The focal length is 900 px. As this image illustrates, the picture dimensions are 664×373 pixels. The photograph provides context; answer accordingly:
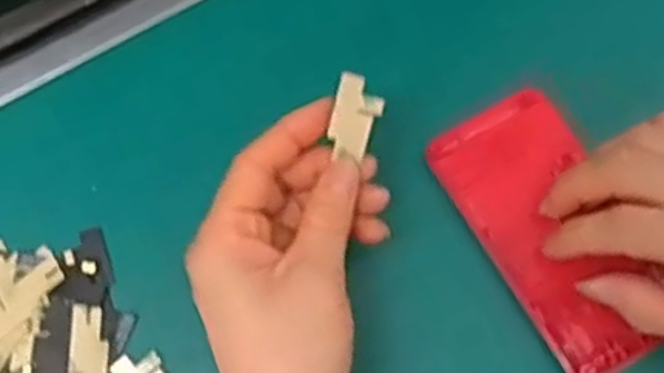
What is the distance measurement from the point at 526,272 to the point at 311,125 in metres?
0.112

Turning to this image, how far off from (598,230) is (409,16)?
0.157 metres

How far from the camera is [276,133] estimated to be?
34.4cm

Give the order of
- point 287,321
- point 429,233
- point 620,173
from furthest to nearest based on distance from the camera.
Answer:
1. point 429,233
2. point 620,173
3. point 287,321

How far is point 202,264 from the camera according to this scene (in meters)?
0.328

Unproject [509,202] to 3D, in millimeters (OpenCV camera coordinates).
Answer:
(77, 7, 391)

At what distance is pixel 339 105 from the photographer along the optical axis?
0.346 meters

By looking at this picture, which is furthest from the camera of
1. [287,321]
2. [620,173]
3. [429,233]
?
[429,233]

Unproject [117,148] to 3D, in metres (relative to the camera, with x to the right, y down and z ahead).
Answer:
(-0.096, -0.017, 0.404)

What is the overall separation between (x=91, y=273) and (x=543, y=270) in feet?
0.626

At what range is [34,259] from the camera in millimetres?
388

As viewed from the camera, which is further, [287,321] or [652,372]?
[652,372]

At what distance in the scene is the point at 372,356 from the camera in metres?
0.375

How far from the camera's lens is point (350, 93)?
34.4 cm

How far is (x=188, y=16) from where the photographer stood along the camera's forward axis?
1.379ft

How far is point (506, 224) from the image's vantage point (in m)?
0.387

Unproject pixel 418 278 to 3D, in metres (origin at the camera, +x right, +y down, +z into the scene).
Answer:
(0.037, 0.038, 0.382)

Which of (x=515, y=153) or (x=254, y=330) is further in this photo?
(x=515, y=153)

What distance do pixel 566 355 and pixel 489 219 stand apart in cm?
6.4

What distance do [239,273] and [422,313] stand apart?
0.093m

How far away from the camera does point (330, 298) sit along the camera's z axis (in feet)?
1.069

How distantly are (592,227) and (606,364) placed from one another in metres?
0.059
